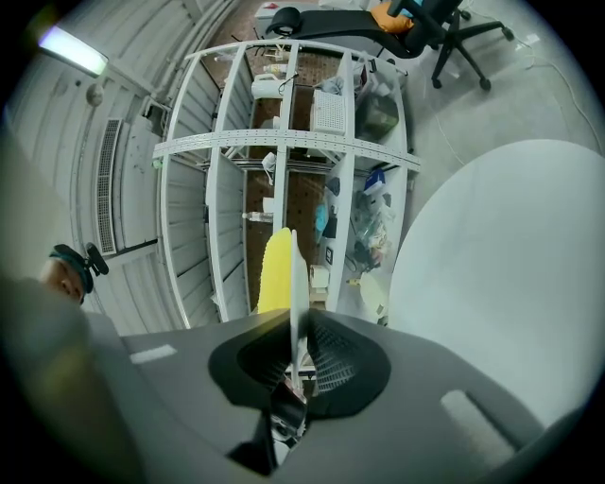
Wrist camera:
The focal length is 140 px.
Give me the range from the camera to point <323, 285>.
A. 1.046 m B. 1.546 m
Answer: A. 1.046 m
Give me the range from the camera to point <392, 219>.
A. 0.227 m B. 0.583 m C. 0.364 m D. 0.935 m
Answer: D. 0.935 m
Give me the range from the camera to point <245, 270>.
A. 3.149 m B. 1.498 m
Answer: B. 1.498 m
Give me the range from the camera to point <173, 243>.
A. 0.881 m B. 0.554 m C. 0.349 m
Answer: A. 0.881 m
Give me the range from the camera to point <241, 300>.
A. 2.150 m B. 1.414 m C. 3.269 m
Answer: B. 1.414 m
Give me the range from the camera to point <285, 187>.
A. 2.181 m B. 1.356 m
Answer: B. 1.356 m
